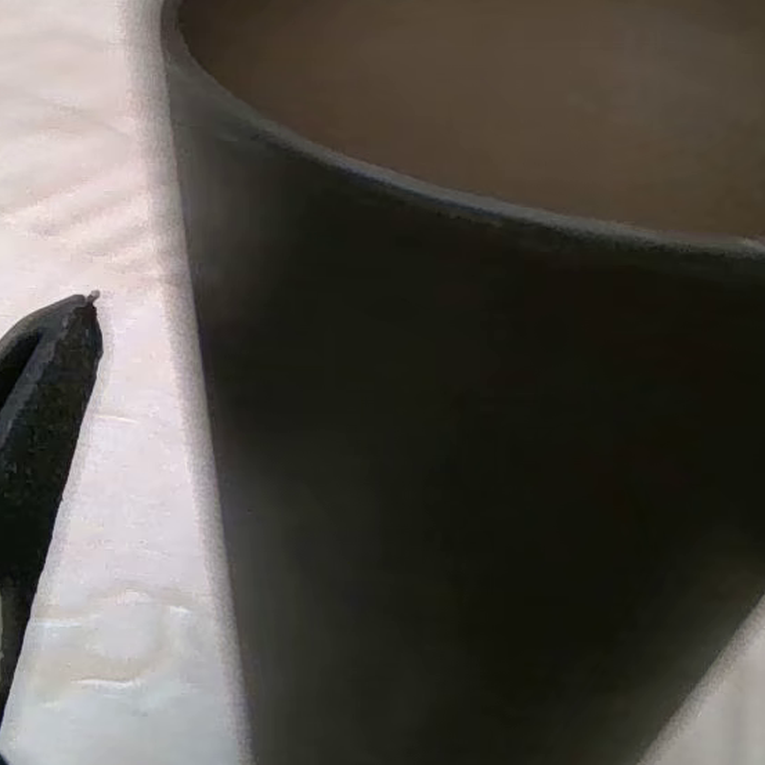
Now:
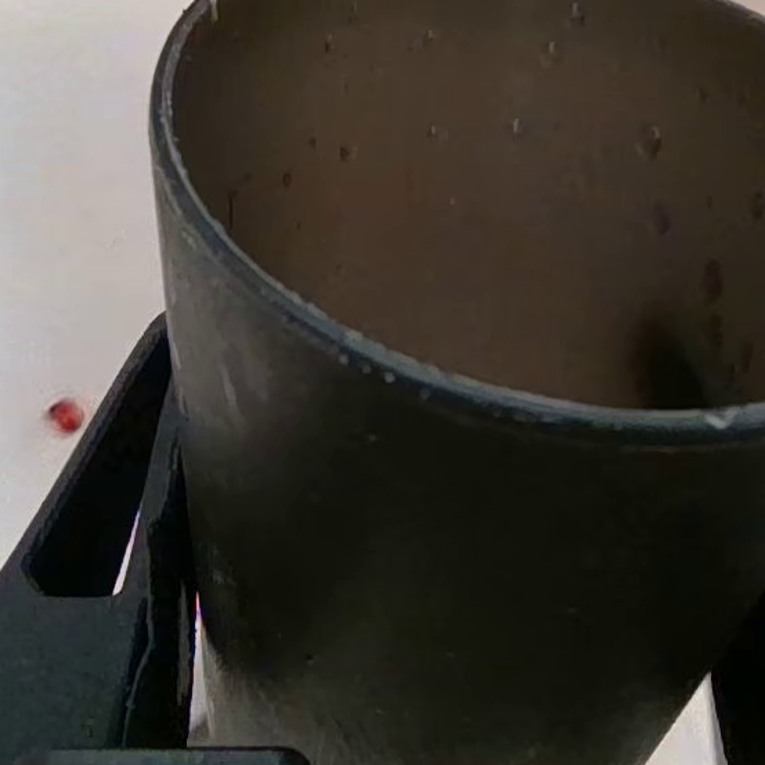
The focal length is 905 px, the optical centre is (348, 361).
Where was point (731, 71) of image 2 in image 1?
on the gripper
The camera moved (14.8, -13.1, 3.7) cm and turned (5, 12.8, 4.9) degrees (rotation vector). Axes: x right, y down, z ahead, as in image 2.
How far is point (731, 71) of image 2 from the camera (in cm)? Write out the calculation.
In image 1: it moves with the camera, so can't triangulate
Depth ≈ 9.6 cm
